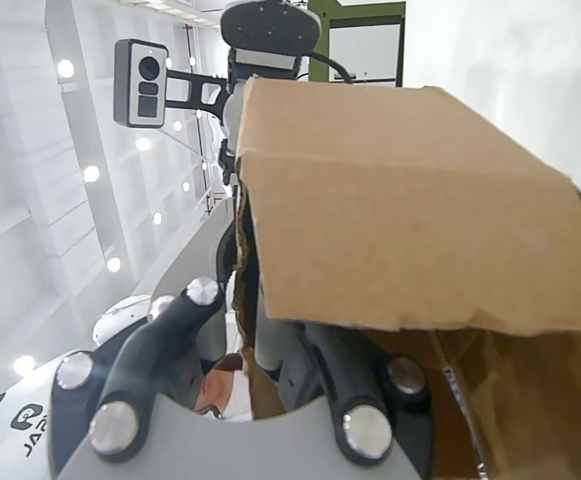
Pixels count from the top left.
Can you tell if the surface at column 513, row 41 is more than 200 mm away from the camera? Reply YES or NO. YES
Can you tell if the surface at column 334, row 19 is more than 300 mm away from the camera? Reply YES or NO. YES
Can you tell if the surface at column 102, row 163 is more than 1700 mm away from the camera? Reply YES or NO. YES
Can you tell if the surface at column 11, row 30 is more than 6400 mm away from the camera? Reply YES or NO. NO
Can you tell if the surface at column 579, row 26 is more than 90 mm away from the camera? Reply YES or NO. YES
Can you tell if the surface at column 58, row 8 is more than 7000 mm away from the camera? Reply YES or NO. NO
